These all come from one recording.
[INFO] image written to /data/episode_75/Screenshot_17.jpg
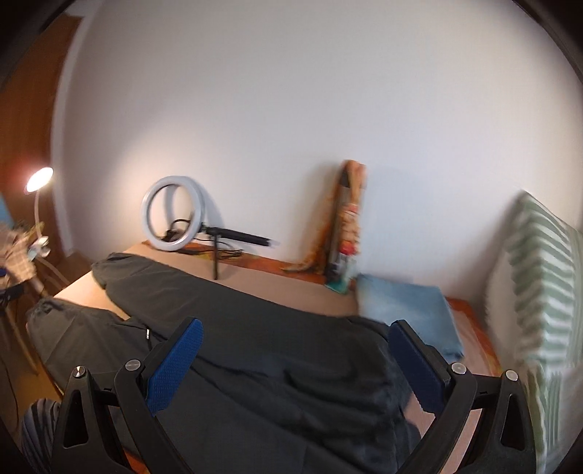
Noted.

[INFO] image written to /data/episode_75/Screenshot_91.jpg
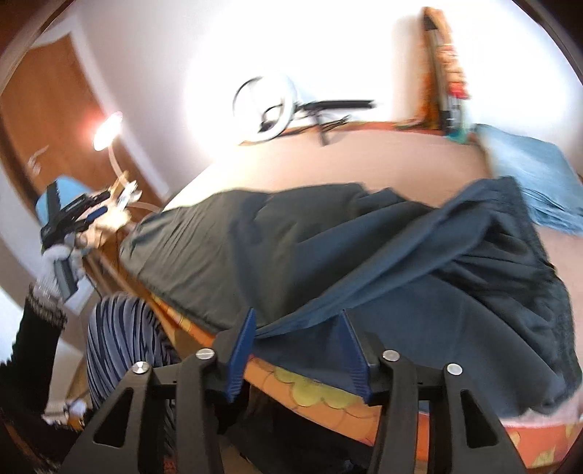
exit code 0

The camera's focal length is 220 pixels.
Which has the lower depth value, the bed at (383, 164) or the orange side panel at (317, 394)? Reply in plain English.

The orange side panel, by the look of it.

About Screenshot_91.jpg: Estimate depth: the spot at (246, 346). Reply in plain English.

89mm from the camera.

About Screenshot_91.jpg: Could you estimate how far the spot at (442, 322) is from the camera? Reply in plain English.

About 154mm from the camera.

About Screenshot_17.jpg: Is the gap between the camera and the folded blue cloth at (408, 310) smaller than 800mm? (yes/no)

Yes

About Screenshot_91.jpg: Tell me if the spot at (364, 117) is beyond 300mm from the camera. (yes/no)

Yes

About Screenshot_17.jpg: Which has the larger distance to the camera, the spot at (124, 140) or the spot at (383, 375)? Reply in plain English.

That's the spot at (124, 140).

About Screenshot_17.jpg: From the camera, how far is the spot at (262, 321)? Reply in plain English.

Roughly 413mm from the viewpoint.

